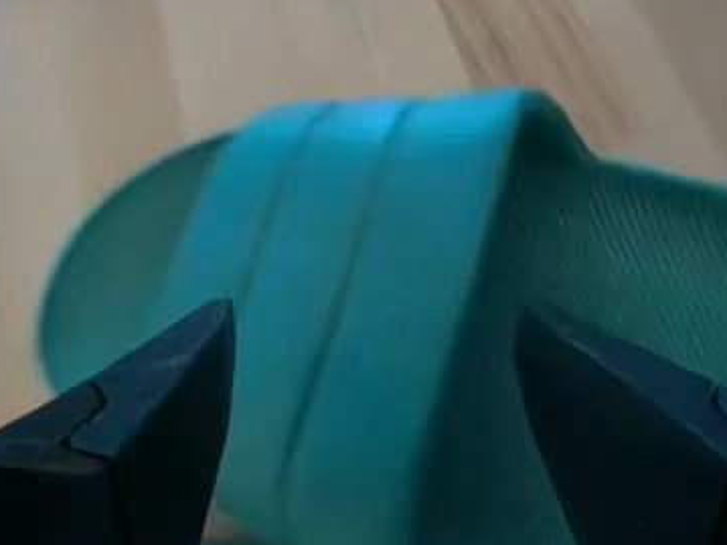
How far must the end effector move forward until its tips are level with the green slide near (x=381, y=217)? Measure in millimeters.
24 mm
